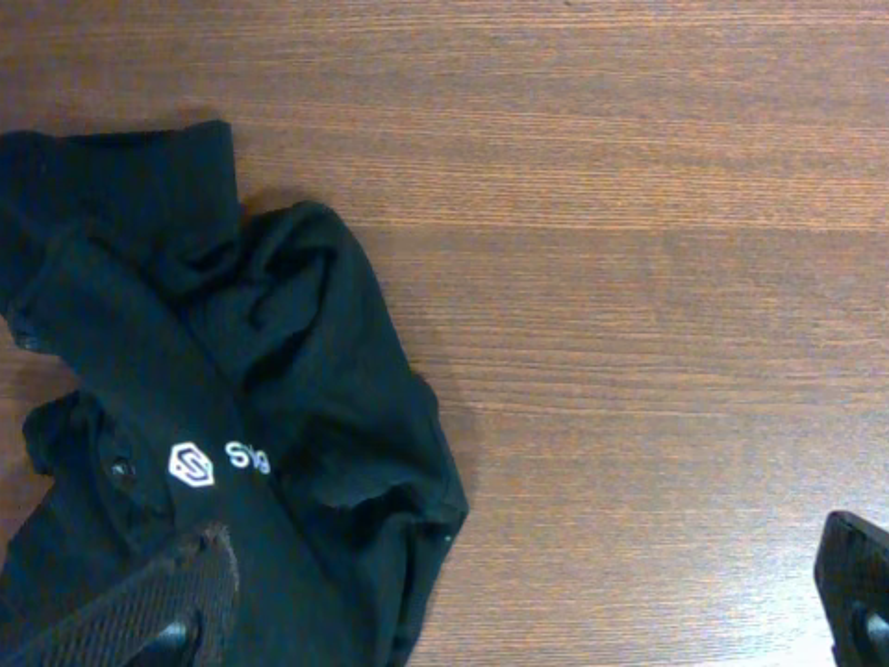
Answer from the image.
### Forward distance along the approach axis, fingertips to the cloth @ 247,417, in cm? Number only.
16.5

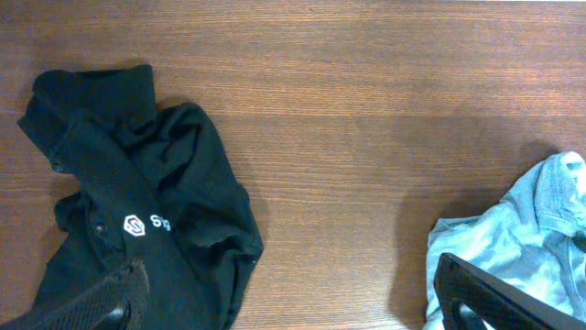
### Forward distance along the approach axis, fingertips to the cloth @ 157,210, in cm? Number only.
16.7

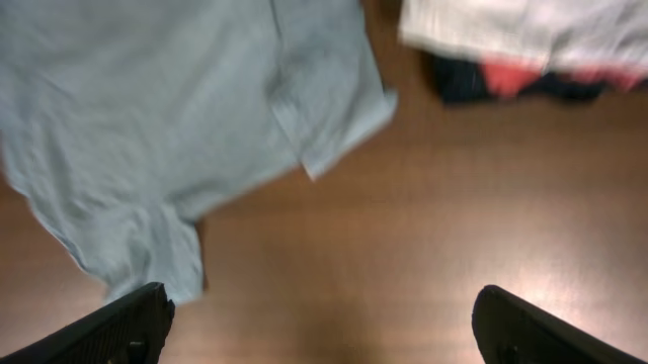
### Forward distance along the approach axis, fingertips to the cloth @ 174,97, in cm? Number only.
35.4

